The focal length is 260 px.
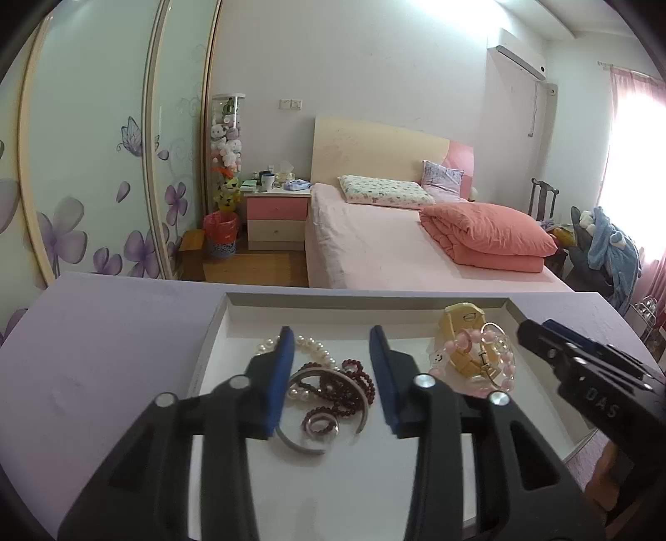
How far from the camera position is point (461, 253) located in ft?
3.541

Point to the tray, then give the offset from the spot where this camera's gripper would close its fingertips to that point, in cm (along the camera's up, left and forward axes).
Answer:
(210, 358), offset (-3.2, 9.3, 4.2)

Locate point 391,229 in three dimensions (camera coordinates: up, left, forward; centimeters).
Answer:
(23.0, -31.9, 134.5)

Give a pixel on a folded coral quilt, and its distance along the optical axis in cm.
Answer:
(487, 237), 99.2 cm

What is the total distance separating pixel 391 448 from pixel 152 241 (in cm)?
145.8

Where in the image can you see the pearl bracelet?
(310, 346)

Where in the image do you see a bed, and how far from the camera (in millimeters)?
(387, 245), 1163 millimeters

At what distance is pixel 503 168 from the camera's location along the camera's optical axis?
6.982 feet

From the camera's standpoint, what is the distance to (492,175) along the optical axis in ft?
7.076

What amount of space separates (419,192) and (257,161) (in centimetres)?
128.8

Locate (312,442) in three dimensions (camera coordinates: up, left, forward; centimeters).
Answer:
(-11.5, 1.3, 14.5)

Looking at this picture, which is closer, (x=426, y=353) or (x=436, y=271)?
(x=426, y=353)

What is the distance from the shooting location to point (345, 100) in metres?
1.694

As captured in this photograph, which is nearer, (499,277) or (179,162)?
(499,277)

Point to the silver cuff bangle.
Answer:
[325,416]

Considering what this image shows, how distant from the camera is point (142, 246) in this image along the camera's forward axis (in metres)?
1.040

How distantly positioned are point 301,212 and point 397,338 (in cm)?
162.6

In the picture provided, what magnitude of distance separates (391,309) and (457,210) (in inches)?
43.80

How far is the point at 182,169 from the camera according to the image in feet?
4.586

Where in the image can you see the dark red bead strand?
(354, 377)

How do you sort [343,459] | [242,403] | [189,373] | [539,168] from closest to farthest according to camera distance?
1. [242,403]
2. [343,459]
3. [189,373]
4. [539,168]

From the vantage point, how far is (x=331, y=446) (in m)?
0.143

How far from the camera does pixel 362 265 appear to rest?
98.5 centimetres
